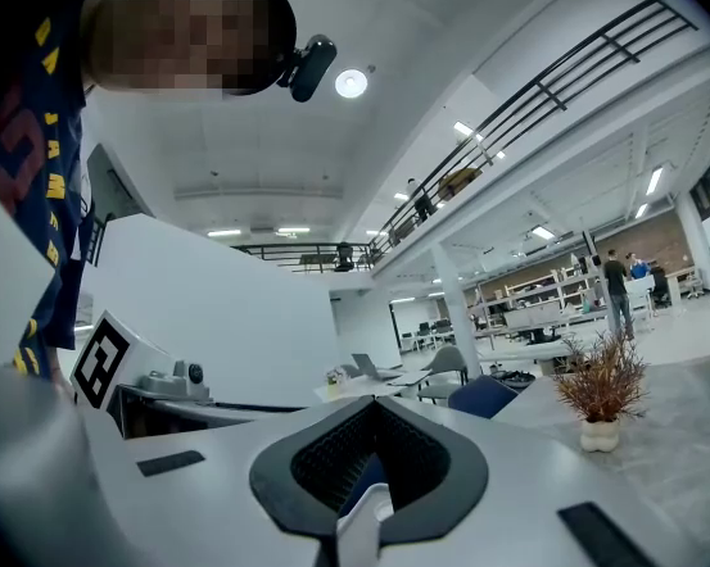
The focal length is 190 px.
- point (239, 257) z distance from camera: 9.2 ft
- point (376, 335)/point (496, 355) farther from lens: point (376, 335)
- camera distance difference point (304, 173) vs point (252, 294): 9.2 ft
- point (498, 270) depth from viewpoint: 7.4 ft
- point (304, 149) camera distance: 15.6 ft
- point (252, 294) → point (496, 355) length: 12.5 ft
